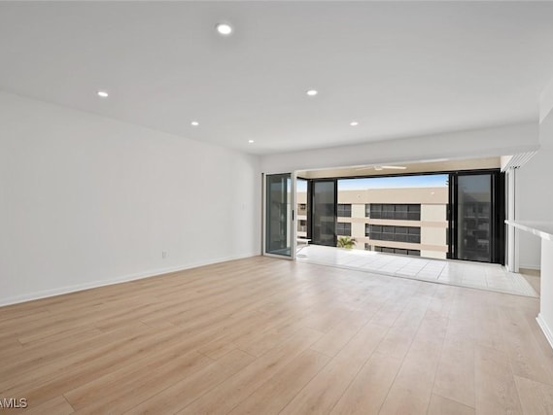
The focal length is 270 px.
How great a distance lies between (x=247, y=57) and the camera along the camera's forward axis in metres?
2.42

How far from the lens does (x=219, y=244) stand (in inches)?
235

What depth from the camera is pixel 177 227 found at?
201 inches

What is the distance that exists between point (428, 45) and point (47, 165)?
4511 mm

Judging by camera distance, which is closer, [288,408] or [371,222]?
[288,408]

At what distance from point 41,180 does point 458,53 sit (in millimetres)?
4842

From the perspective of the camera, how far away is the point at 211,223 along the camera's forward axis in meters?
5.78

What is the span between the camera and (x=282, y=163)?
663 centimetres

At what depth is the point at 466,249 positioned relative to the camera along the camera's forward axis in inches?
255

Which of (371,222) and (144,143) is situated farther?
(371,222)

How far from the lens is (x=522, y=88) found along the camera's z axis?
2.98 m

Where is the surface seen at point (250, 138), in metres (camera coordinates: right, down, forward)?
(-0.52, -1.34, 5.24)

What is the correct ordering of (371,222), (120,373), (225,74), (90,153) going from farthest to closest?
(371,222)
(90,153)
(225,74)
(120,373)

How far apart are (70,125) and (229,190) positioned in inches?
126

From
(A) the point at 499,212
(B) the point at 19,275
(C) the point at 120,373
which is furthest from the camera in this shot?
(A) the point at 499,212

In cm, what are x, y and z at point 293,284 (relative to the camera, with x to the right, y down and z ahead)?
(28, 124, 436)

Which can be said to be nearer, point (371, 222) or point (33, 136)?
point (33, 136)

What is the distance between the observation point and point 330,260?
20.9 ft

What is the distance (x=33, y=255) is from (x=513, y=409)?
490 centimetres

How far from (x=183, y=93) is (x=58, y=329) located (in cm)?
282

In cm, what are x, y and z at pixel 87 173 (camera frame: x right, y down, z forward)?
(-276, -50, 387)

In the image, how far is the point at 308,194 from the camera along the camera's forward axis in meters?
9.06

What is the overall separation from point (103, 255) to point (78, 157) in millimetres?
1471
